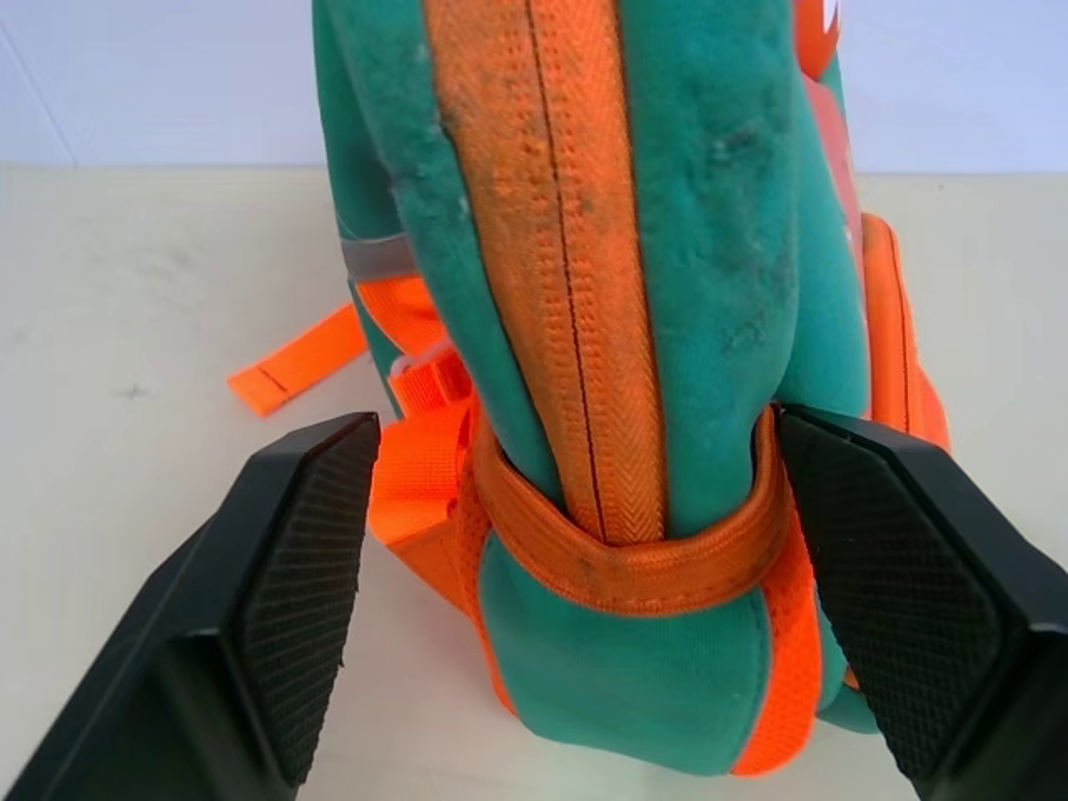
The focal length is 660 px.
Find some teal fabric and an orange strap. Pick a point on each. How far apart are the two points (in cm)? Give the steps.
Teal fabric: pixel (664, 691), depth ≈ 10.2 cm
Orange strap: pixel (279, 387), depth ≈ 29.3 cm
Gap across the image ≈ 14.1 cm
Depth gap = 29.3 − 10.2 = 19.1 cm
Total distance = √(gap across the image² + depth gap²) = √(14.1² + 19.1²) = 23.7 cm
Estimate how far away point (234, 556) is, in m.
0.063
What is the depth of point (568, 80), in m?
0.064
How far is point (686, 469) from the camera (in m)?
0.083
